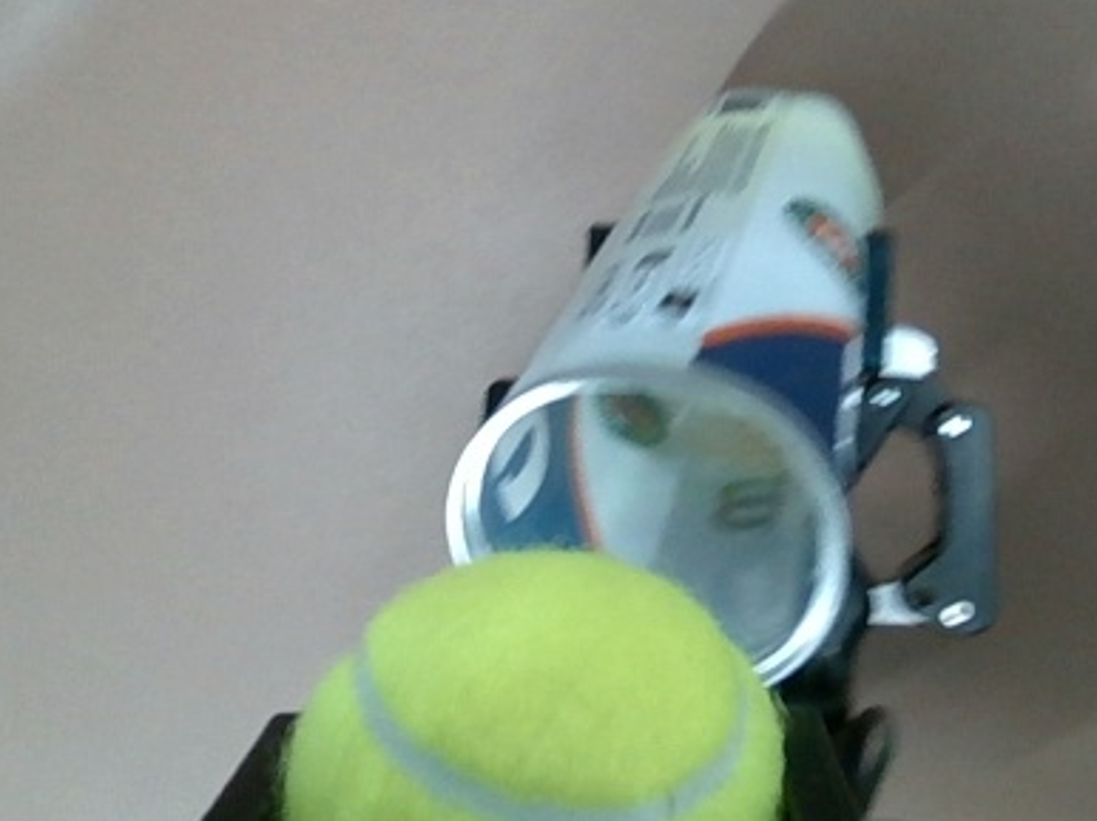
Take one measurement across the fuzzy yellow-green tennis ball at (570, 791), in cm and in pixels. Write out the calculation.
True size ~ 5.7 cm
Edges: (285, 791), (780, 791)
Size in the image = 780 - 285 = 495 px
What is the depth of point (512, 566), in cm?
13.4
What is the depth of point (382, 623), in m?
0.134
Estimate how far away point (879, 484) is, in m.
0.428
